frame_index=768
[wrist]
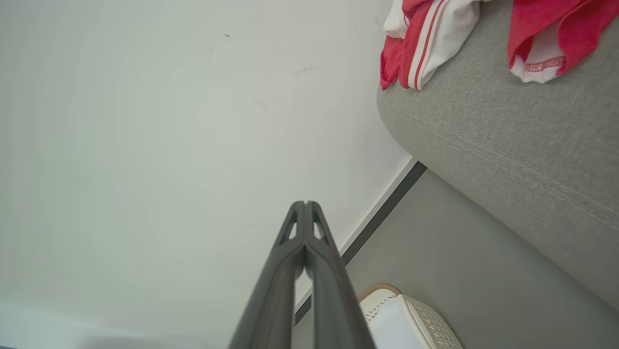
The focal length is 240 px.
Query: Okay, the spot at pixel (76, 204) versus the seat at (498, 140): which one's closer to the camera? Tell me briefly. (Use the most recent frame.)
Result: Closer: the seat at (498, 140)
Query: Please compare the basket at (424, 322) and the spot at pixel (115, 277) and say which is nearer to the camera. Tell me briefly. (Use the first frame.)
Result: Should be the basket at (424, 322).
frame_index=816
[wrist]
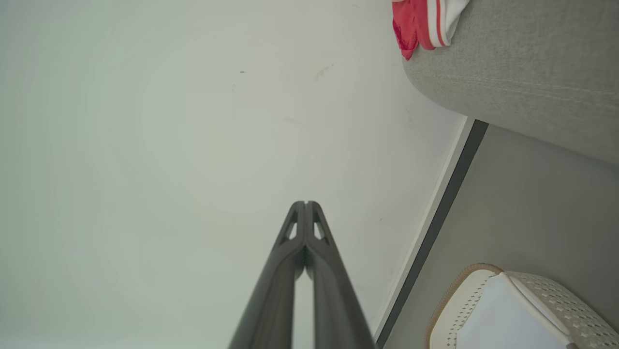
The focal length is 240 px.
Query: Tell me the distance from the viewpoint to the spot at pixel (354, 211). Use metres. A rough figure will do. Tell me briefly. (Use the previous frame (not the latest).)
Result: Roughly 0.70 metres from the viewpoint.
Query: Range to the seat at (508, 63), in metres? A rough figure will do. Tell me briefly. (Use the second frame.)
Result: 0.18 metres or so.
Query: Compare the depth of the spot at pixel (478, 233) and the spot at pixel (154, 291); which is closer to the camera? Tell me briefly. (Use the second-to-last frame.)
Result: Closer: the spot at pixel (478, 233)
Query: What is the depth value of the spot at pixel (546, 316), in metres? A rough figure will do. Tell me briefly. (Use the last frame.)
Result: 0.28 metres from the camera.
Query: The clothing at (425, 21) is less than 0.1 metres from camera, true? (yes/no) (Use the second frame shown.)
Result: no
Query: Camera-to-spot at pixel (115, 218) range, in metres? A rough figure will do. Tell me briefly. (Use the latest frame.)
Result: Estimated at 0.60 metres.
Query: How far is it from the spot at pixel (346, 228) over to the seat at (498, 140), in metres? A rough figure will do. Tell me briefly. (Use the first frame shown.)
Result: ~0.56 metres
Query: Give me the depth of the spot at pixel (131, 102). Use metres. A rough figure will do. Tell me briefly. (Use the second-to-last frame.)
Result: Its depth is about 0.48 metres.
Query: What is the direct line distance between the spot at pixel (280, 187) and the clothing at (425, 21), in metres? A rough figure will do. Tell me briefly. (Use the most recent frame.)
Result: About 0.45 metres, straight-line.
